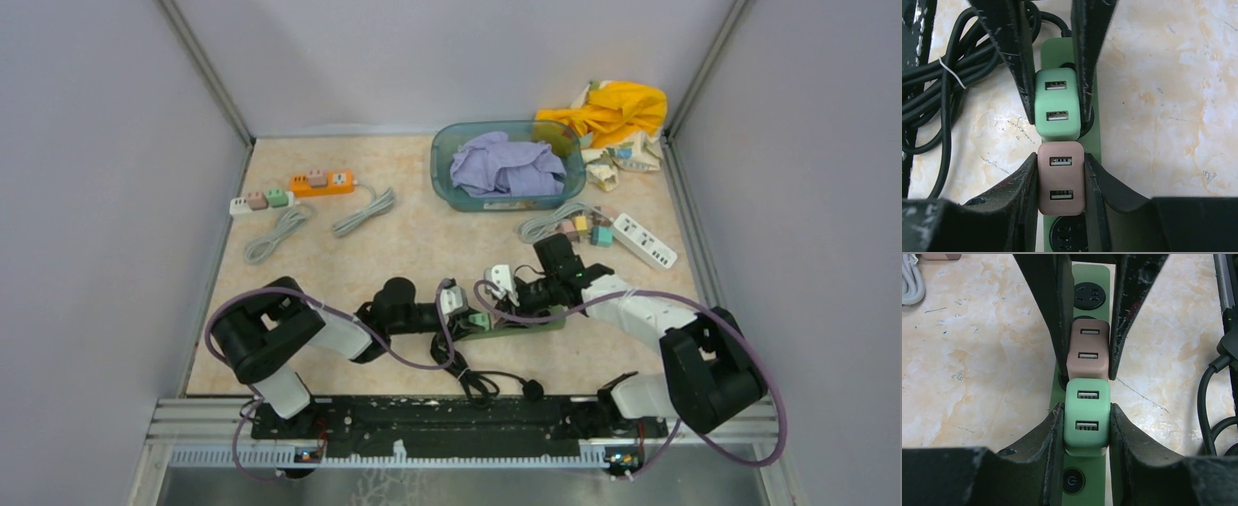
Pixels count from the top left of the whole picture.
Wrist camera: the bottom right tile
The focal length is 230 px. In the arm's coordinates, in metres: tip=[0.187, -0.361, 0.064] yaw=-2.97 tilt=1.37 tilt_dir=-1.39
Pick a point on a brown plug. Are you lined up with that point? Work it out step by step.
Brown plug: at (1088, 348)
Where the gripper would land if lowered vertically: (1088, 409)
Error right in the picture ≈ 0.001 m
Error up in the picture ≈ 0.029 m
Picture right, in the arm's axes = (cos(yaw), sin(yaw)) = (cos(-2.97), sin(-2.97)) = (-0.985, -0.171)
Picture up, in the arm's axes = (-sin(yaw), cos(yaw)) = (0.171, -0.985)
Move = error right · picture right + error up · picture up = 0.001 · (-0.985, -0.171) + 0.029 · (0.171, -0.985) = (0.004, -0.029) m
Goal = tip + move = (0.187, -0.361) + (0.004, -0.029) = (0.191, -0.390) m
Length of the move = √(0.004² + (-0.029)²) = 0.029 m
Lined up (within 0.02 m)? 0.029 ≥ 0.02, so no
